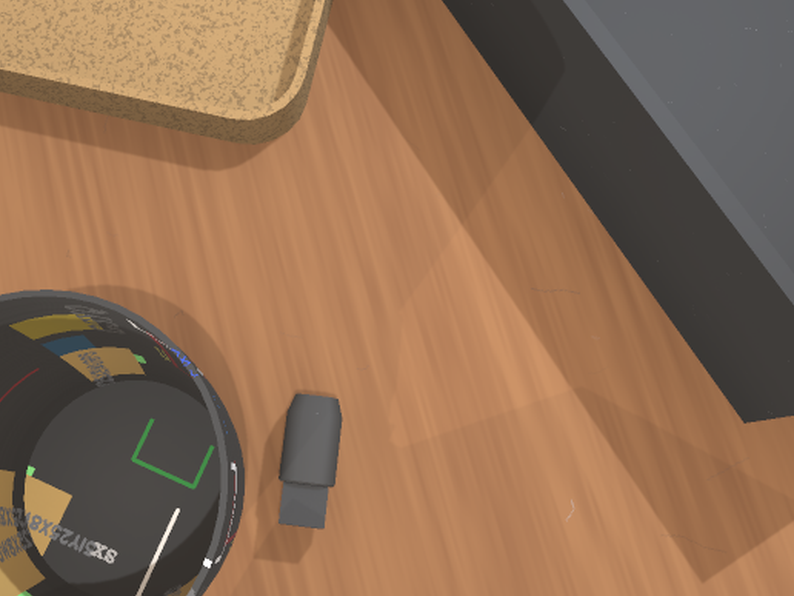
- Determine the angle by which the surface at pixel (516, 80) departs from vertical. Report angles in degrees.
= 0
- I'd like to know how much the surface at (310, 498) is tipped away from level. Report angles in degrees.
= 0
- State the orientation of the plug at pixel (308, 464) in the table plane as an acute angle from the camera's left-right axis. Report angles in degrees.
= 84
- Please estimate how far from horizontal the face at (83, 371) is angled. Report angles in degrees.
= 83
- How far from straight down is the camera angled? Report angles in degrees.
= 13
